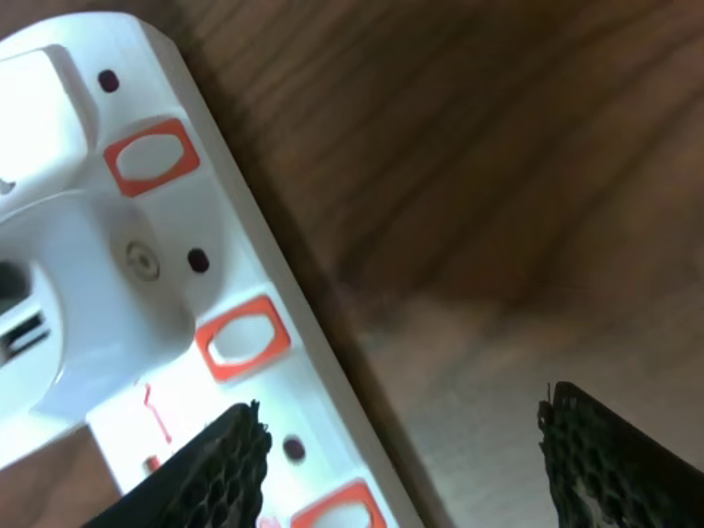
- Seen from the camera, which is farther off, the spot at pixel (33, 235) or the spot at pixel (357, 173)?
- The spot at pixel (357, 173).
- what depth is the spot at pixel (593, 99) at
- 0.125 m.
- How far into the scene is the spot at pixel (232, 313), counting from the camera?
- 0.129 m.
- What's the range from the camera to the spot at pixel (345, 440)?
- 0.127 m.
- The spot at pixel (364, 314) — depth?
- 0.143 m.
- Under 0.06 m from the camera, the spot at pixel (184, 144)?
- Nope.
